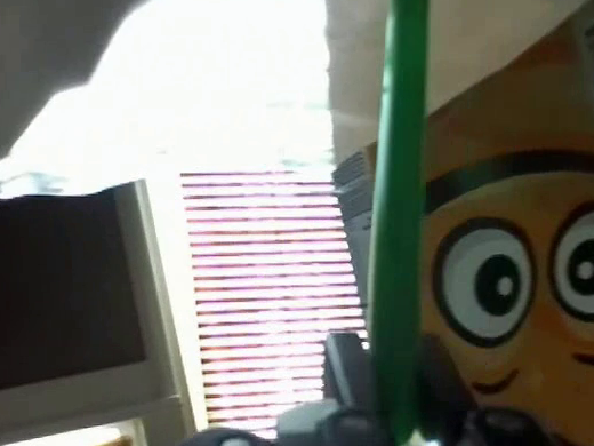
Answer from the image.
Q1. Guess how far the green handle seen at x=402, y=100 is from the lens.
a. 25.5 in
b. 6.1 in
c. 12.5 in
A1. b.

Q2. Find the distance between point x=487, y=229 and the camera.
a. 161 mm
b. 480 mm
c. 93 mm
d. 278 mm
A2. b.

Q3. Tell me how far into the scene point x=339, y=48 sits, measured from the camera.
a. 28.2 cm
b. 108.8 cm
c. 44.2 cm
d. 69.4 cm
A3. a.

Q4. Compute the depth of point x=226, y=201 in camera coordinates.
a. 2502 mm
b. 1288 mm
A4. b.

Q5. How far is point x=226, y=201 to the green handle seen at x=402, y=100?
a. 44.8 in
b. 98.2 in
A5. a.

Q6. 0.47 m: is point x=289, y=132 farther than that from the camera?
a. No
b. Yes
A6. a.

